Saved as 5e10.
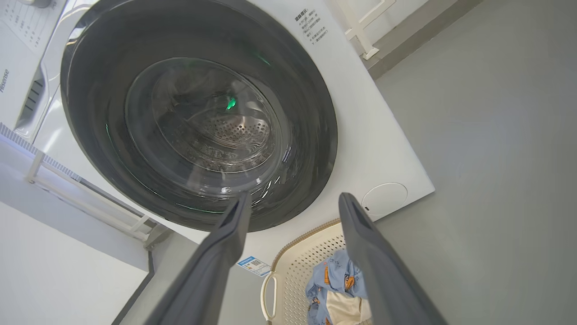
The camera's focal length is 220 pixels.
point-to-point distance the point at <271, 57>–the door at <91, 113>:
32 centimeters
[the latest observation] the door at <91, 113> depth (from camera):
37 centimeters
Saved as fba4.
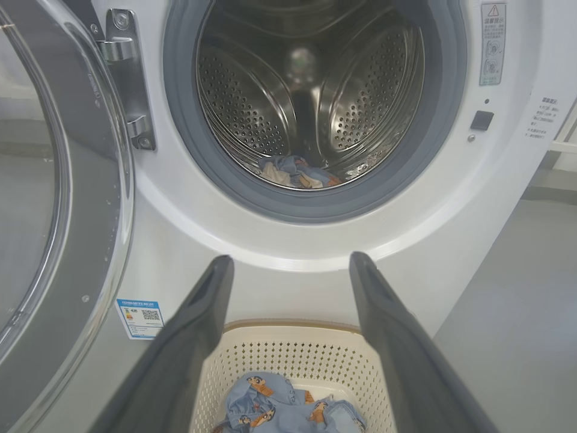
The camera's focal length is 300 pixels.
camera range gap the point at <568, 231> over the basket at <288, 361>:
54 centimeters
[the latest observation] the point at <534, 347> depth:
61 centimeters
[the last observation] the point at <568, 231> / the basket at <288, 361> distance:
118 centimeters
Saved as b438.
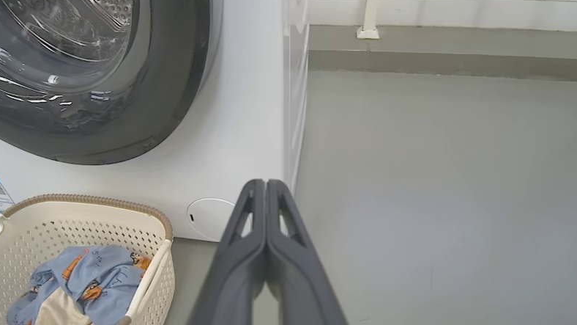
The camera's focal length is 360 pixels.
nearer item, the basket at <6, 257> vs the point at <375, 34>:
the basket at <6, 257>
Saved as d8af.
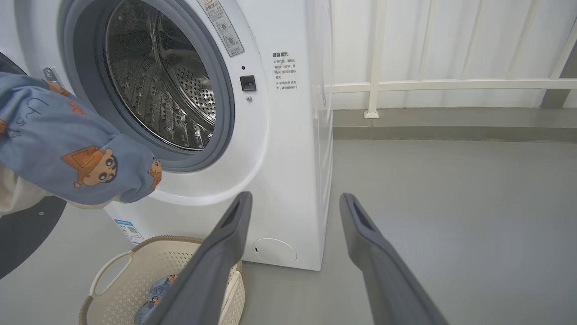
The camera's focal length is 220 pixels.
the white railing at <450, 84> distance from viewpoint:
98 centimeters
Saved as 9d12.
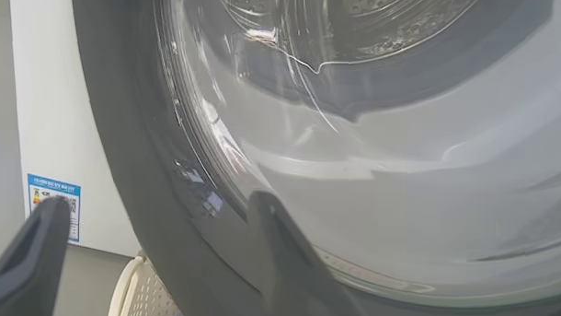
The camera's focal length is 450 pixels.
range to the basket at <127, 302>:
42 centimeters
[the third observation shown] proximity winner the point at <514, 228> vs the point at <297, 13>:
the point at <297, 13>
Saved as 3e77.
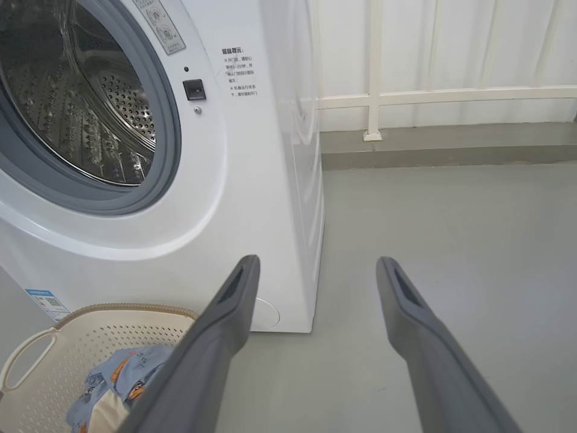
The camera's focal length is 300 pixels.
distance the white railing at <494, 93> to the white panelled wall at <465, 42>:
21 centimeters
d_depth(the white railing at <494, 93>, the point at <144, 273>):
48 centimeters
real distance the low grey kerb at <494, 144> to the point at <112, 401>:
124 centimeters
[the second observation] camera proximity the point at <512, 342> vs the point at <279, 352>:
the point at <279, 352>
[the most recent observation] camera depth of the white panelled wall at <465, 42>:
96 centimeters
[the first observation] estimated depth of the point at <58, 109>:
38 centimeters
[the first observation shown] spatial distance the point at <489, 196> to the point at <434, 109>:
35 centimeters
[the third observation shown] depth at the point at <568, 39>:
117 centimeters
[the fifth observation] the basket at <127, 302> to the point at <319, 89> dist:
27 centimeters
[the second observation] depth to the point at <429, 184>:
38 centimeters
